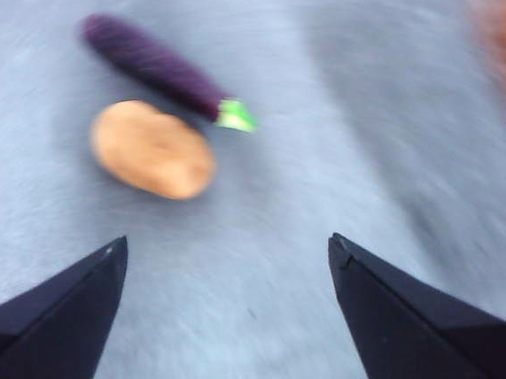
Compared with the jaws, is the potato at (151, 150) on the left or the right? Left.
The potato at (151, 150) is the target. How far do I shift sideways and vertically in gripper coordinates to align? Go 6 centimetres left and 2 centimetres down.
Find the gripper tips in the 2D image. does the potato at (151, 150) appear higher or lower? The potato at (151, 150) is higher in the 2D image.
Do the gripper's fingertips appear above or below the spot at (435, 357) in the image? The gripper's fingertips appear above the spot at (435, 357) in the image.
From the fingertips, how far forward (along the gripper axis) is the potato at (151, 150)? That'd be 17 centimetres.
